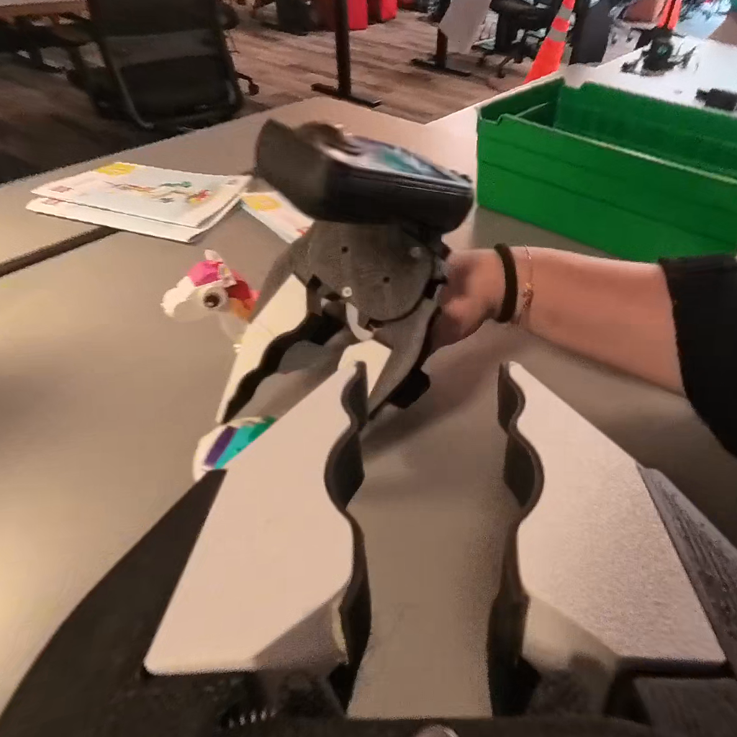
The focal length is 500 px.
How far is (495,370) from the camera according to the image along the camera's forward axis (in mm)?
378

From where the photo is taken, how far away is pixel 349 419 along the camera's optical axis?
0.109 metres

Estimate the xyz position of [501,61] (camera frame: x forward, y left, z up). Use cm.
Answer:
(456.3, -123.0, 268.1)

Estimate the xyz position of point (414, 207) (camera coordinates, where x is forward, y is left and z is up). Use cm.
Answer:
(23.2, -2.4, 7.2)

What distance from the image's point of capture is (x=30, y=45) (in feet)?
6.841

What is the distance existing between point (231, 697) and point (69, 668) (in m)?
0.021

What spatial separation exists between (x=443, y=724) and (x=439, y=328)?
26.1 centimetres

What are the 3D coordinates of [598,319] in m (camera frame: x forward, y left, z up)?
(0.313, -0.153, 0.032)

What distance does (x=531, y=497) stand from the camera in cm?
9.0

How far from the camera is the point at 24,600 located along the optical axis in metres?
0.258

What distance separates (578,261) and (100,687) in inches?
12.56

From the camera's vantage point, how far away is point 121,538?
11.08 inches

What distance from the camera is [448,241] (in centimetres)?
53.0

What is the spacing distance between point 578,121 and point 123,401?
0.634 m

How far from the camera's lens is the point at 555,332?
1.094 feet

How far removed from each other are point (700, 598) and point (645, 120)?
70.0 cm

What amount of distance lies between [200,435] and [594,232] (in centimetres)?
43.0

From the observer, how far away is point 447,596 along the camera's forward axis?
0.802 ft
